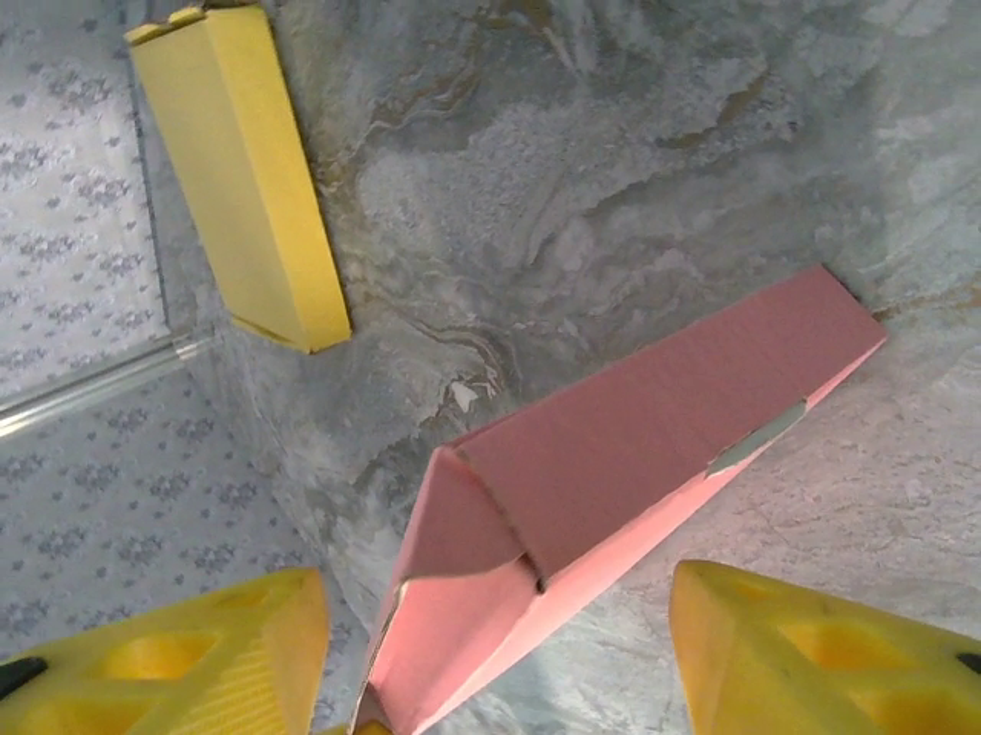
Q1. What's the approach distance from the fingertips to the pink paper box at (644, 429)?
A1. Around 3.8 cm.

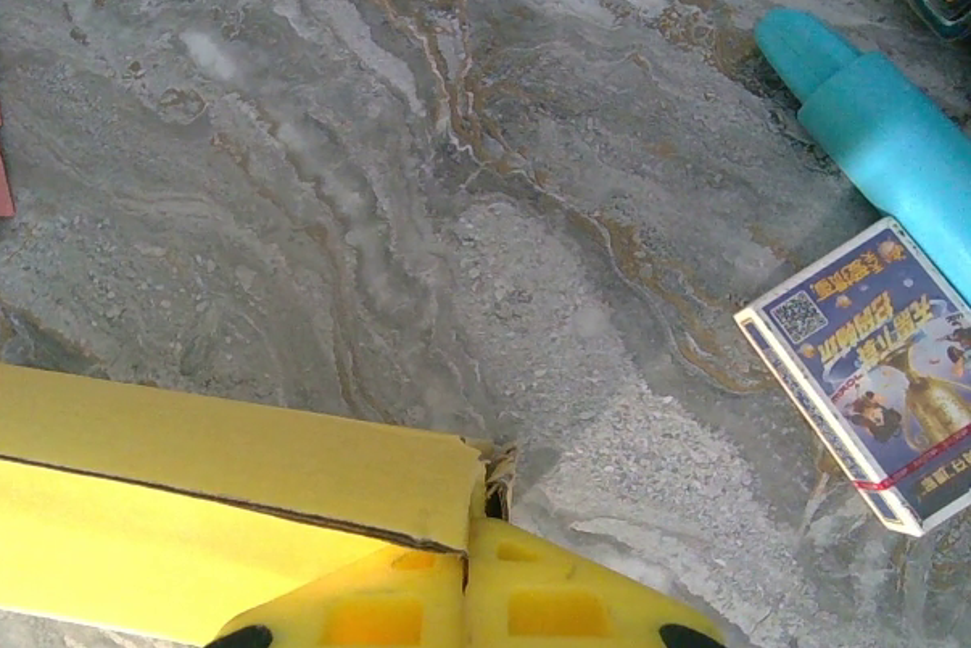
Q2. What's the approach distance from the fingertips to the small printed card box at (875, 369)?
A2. Around 10.9 cm.

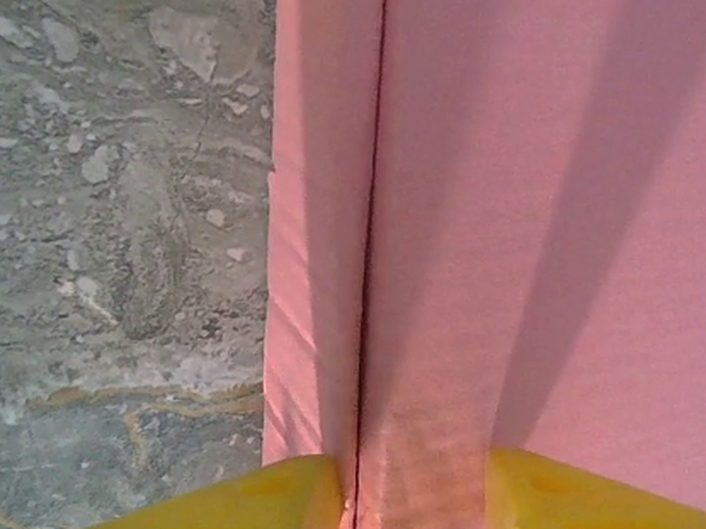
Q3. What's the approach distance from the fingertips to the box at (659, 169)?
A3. Around 3.4 cm.

